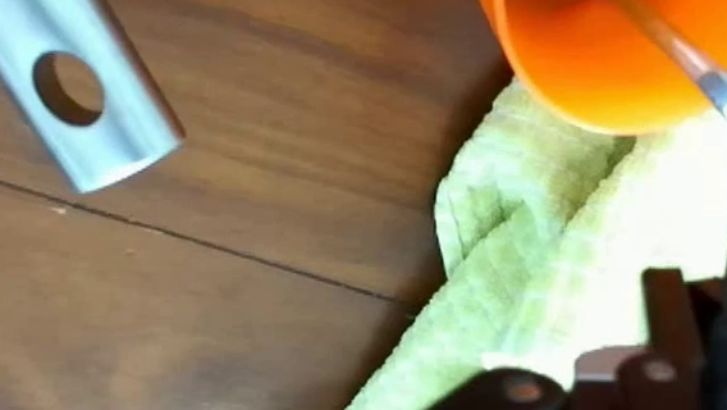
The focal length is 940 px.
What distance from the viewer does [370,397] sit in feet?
1.140

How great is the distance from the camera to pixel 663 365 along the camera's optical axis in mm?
122

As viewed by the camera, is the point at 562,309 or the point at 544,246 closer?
the point at 562,309

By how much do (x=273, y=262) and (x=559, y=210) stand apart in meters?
0.099

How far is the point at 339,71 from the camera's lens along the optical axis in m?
0.302

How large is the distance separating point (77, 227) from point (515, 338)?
0.142 m

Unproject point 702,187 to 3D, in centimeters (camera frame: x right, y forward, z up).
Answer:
(10.1, 27.0, 0.5)

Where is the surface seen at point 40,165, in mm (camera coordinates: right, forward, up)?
(-95, 303, 11)

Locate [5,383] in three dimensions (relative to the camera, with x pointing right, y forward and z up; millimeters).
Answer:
(-116, 335, -59)

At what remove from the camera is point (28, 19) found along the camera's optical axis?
0.182 m

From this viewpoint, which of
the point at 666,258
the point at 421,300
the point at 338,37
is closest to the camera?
the point at 666,258

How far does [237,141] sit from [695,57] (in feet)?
0.477

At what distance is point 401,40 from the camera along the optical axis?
300 millimetres

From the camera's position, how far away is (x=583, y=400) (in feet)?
0.404

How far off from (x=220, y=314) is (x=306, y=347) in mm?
34

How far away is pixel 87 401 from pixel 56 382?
0.013 m

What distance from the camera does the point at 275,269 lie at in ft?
1.086

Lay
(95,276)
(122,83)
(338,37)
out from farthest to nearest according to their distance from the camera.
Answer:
1. (95,276)
2. (338,37)
3. (122,83)

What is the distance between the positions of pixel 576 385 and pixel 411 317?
221 mm

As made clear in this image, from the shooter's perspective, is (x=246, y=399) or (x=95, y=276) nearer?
(x=95, y=276)

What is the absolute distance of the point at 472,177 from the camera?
314mm

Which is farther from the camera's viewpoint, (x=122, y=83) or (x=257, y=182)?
(x=257, y=182)

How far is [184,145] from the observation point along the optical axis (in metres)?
0.306
